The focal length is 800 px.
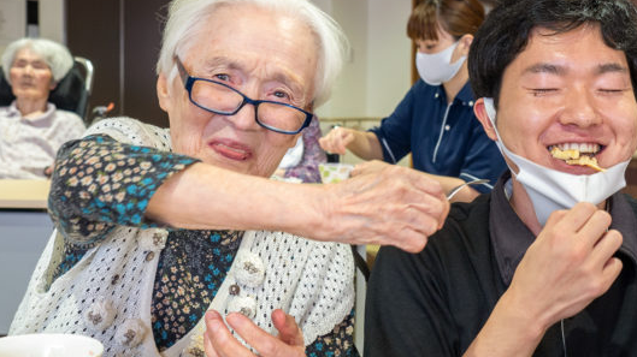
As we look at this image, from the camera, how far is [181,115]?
47.0 inches

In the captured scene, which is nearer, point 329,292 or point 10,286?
point 329,292

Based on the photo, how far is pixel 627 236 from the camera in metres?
1.11

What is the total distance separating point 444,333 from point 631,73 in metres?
0.46

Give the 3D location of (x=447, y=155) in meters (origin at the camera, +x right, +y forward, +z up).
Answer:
(0.48, 2.94, 0.09)

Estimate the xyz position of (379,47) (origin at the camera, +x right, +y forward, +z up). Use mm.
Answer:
(569, 7326, 1217)

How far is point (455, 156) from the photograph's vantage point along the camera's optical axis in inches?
114

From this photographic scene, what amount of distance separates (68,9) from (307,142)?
10.5 ft

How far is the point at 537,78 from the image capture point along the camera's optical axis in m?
1.11

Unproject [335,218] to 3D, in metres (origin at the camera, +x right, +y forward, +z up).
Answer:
(0.02, 0.73, -0.04)

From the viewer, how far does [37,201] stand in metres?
2.32

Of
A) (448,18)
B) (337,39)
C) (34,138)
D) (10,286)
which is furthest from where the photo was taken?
(34,138)

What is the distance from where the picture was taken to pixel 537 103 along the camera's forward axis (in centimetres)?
111

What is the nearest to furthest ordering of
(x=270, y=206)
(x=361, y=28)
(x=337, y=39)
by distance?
(x=270, y=206), (x=337, y=39), (x=361, y=28)

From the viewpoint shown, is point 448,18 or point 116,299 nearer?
point 116,299

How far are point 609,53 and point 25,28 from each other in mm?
5178

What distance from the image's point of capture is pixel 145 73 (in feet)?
21.6

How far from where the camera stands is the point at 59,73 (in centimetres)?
425

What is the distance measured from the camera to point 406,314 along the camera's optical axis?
3.46 ft

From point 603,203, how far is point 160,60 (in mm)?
720

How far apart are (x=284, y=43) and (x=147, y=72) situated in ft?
18.5

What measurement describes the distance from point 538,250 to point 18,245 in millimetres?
1896
